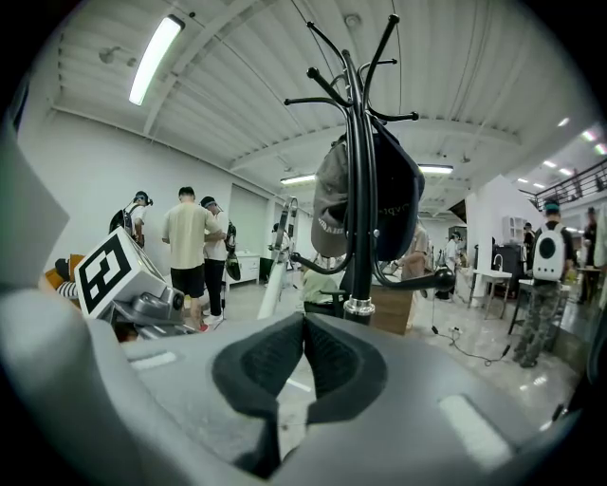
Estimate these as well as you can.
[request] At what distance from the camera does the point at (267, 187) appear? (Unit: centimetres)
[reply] 400.3 cm.
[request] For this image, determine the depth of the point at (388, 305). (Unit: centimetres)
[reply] 123.9 cm.
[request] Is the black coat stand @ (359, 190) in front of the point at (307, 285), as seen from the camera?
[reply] Yep.
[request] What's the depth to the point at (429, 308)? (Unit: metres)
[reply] 2.100 m.
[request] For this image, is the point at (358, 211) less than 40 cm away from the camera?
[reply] Yep.
